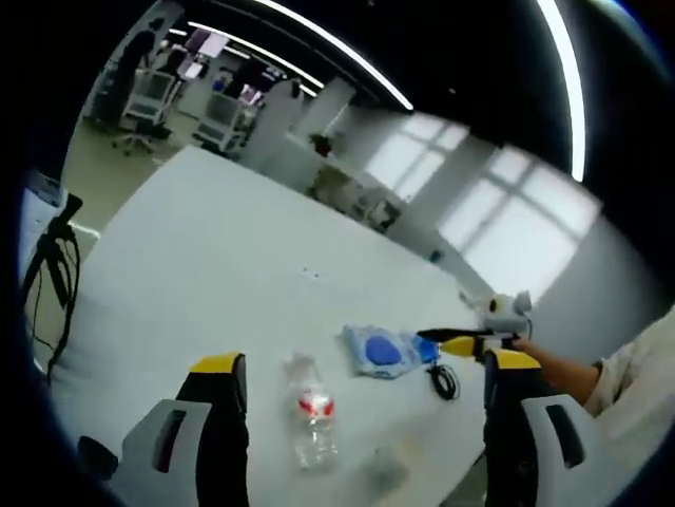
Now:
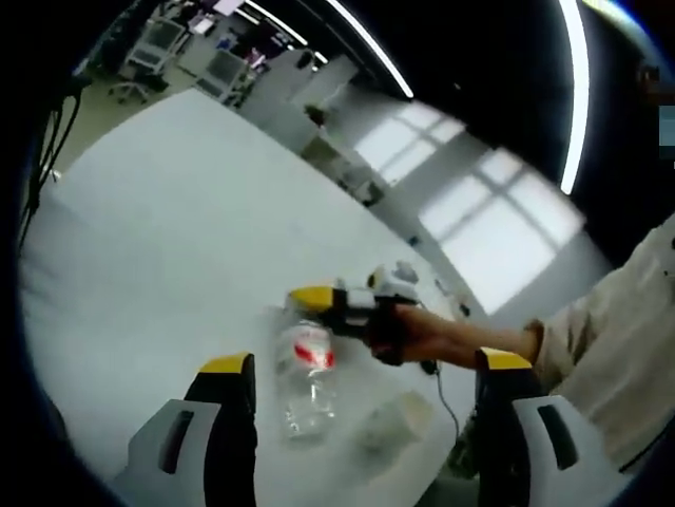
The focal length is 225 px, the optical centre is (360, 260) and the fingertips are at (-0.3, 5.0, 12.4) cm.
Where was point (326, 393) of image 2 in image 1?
[331, 432]
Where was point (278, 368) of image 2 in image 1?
[291, 415]
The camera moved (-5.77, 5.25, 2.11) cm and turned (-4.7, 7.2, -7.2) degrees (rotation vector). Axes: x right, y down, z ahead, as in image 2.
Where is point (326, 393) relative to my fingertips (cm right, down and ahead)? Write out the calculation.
Same point in image 1: (331, 432)
Lens distortion: too large to triangulate
Estimated depth ≈ 23.3 cm
Right of the camera ≈ -4.0 cm
Down from the camera ≈ 15.8 cm
Offset = (right, down, depth) − fingertips = (-4.0, 15.8, 23.3) − (-0.3, 5.0, 12.4) = (-3.7, 10.8, 10.9) cm
Is that point where the fingertips would close? no
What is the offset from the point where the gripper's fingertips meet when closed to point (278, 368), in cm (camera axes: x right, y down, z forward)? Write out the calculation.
Same point in image 1: (291, 415)
Lens distortion: too large to triangulate
Estimated depth ≈ 21.4 cm
Right of the camera ≈ -8.9 cm
Down from the camera ≈ 11.7 cm
Offset = (right, down, depth) − fingertips = (-8.9, 11.7, 21.4) − (-0.3, 5.0, 12.4) = (-8.6, 6.7, 9.0) cm
Is that point where the fingertips would close? no
